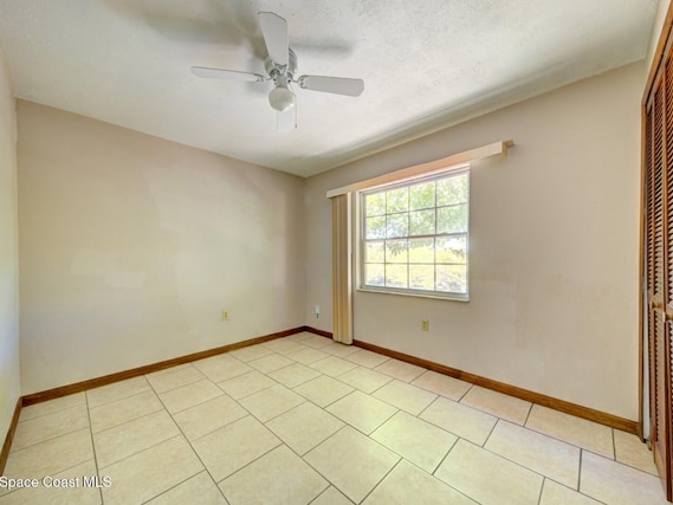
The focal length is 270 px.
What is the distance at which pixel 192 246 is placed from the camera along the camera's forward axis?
3.10 metres

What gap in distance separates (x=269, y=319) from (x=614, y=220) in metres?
3.60

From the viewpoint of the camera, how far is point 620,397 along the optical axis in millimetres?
1897

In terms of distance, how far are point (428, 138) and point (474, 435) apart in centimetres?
257

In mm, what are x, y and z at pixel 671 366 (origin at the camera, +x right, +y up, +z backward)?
(1541, -526, -1318)

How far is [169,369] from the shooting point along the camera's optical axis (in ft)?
9.28

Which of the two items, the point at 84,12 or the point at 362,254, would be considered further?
the point at 362,254

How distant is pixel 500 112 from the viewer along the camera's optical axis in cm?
238

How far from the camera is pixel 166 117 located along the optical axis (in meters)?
2.43

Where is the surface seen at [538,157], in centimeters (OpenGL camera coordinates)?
(157, 74, -220)

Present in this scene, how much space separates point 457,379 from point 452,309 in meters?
0.64

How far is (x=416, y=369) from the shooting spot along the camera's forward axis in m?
2.83

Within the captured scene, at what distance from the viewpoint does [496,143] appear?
2319 millimetres

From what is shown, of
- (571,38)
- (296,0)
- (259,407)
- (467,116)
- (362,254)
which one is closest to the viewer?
(296,0)

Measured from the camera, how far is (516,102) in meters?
2.28

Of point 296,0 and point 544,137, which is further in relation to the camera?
point 544,137

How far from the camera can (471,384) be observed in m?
2.50

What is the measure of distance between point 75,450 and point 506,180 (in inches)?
142

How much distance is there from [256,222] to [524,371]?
10.8 feet

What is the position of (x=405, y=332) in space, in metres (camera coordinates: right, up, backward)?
(0.74, -0.89, -3.04)

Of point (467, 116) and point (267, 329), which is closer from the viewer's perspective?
point (467, 116)

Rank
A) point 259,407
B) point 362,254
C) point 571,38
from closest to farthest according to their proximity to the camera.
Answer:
1. point 571,38
2. point 259,407
3. point 362,254

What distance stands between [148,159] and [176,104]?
853mm
